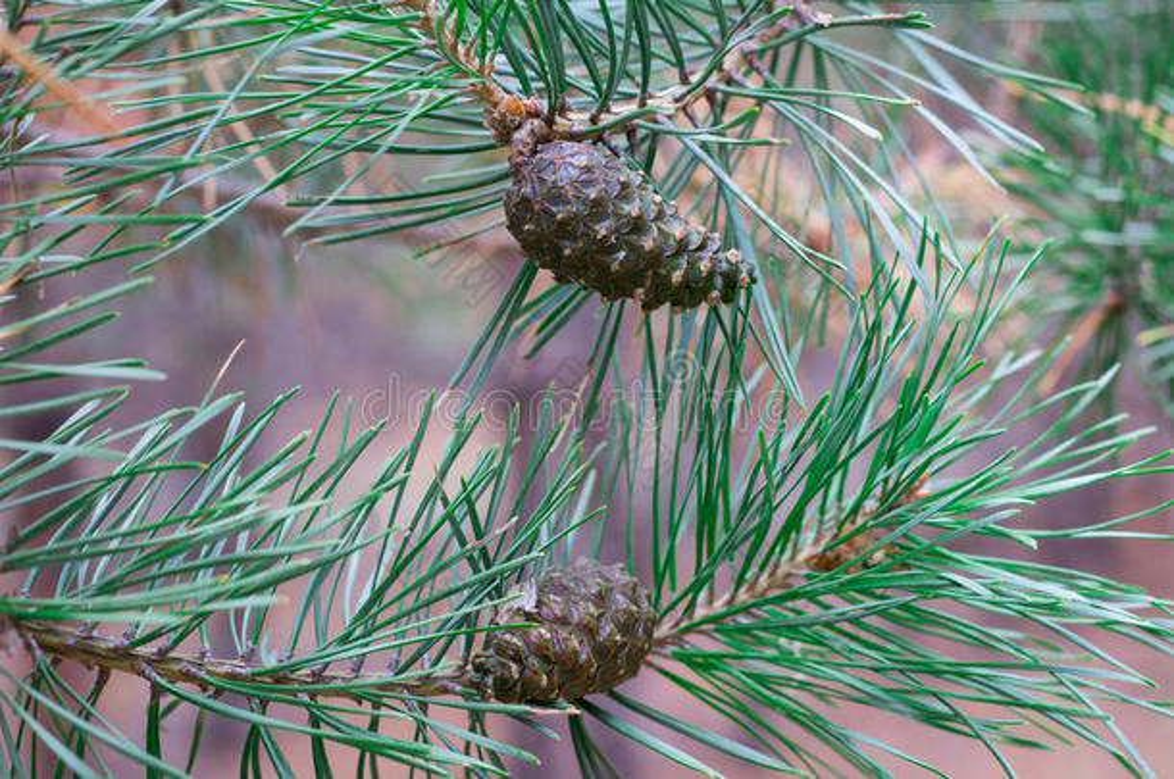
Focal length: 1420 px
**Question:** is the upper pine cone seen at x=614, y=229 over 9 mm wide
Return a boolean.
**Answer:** True

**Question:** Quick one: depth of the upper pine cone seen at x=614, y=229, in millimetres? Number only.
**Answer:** 234

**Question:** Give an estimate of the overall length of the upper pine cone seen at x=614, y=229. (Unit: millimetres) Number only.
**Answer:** 42

